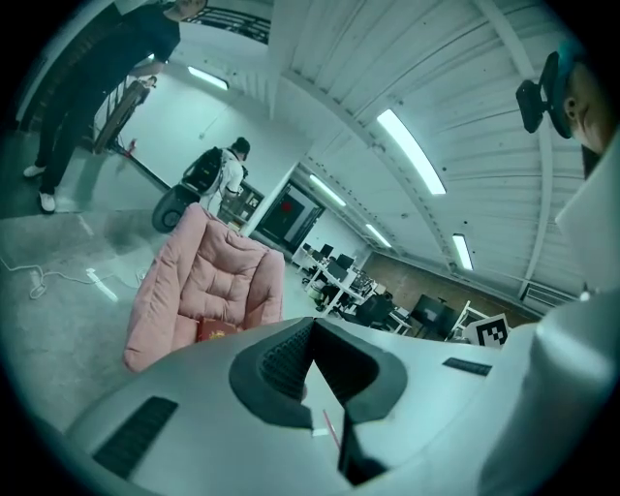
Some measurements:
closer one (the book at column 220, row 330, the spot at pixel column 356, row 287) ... book at column 220, row 330
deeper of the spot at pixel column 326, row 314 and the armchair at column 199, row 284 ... spot at pixel column 326, row 314
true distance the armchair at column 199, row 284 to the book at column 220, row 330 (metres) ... 0.24
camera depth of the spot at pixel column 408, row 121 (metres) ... 1.21
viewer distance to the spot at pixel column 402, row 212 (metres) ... 2.96
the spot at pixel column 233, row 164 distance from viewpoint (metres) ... 1.15
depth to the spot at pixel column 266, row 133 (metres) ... 2.42
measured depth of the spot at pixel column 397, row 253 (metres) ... 4.67
